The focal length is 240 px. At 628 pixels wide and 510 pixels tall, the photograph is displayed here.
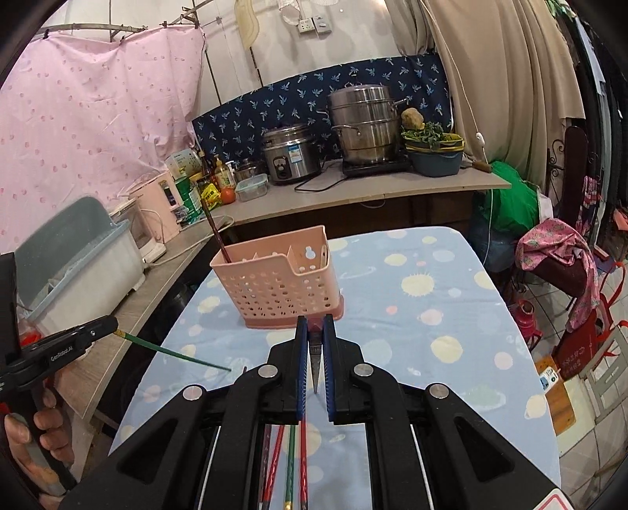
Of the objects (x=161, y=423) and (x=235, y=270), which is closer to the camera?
(x=161, y=423)

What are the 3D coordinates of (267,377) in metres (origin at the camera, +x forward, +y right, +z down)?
(0.069, -0.015, 0.035)

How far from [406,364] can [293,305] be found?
0.195 meters

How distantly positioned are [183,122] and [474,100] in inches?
59.69

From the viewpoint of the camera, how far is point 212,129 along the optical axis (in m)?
1.183

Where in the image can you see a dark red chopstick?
[315, 363]

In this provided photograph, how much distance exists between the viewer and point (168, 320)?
2.308 ft

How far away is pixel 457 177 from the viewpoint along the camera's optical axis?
74.4cm

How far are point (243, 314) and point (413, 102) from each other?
3.971 ft

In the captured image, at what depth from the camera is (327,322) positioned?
11.3 centimetres

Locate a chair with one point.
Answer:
(555, 273)

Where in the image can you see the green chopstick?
(176, 354)

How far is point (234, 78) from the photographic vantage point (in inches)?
41.93

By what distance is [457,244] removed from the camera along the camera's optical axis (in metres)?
0.475

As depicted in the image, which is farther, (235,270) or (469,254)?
(469,254)

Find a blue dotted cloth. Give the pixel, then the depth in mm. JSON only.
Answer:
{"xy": [432, 314], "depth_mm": 346}

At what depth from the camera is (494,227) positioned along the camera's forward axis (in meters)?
0.816

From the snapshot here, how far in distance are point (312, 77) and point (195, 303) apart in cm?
115.6

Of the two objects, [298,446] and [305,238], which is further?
[305,238]

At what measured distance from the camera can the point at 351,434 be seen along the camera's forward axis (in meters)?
0.234

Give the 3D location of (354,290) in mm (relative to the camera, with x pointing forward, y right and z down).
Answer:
(446, 71, 49)
